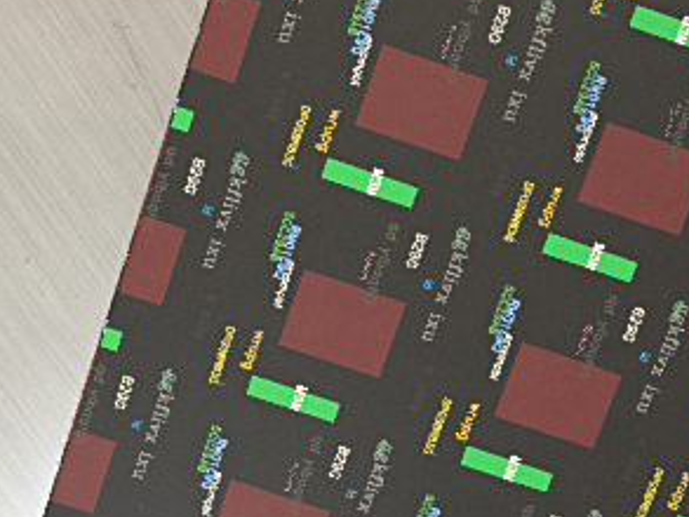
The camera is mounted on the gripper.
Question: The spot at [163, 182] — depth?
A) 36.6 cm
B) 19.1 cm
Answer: B

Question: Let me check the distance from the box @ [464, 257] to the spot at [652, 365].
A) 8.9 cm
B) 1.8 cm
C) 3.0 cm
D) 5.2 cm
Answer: D

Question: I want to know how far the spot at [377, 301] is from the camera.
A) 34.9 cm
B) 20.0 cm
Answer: B

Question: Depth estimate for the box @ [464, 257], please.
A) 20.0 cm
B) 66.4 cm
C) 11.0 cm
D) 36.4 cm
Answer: A

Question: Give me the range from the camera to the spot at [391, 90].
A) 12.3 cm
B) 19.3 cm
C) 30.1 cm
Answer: B

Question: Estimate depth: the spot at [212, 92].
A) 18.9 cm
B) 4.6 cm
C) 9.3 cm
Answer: A

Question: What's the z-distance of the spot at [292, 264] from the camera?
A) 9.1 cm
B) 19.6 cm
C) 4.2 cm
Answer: B

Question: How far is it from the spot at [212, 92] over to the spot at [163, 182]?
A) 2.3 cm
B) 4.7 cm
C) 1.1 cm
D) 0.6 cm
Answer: A

